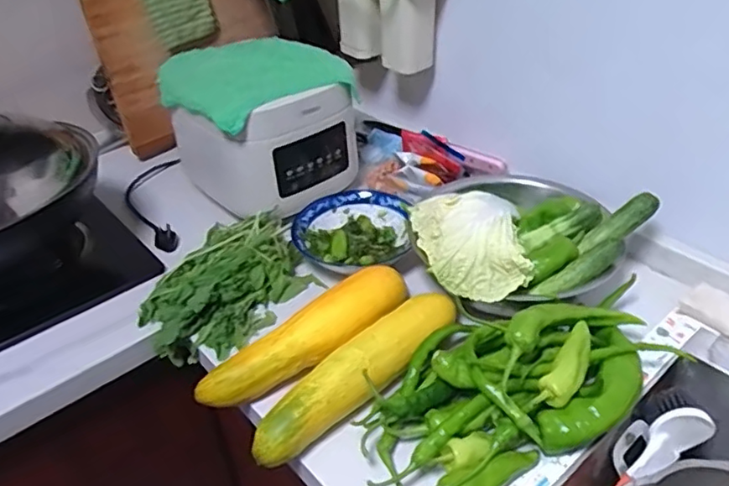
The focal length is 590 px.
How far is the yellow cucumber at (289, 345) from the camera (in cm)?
64.3
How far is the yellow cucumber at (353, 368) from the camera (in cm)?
61.2
